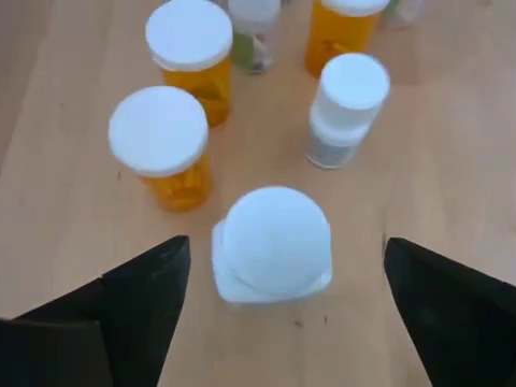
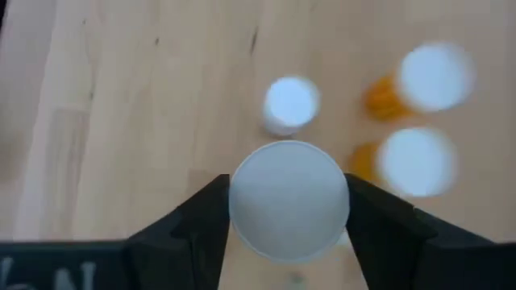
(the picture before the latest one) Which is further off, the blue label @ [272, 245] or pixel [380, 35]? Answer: Pixel [380, 35]
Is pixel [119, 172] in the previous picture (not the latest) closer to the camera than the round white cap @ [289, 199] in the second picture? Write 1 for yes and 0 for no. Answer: 0
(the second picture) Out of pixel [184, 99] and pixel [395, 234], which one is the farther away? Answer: Pixel [184, 99]
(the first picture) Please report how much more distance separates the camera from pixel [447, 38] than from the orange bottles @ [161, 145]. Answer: 13.3 cm
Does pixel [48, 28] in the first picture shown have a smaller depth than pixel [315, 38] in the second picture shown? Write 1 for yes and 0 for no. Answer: 0
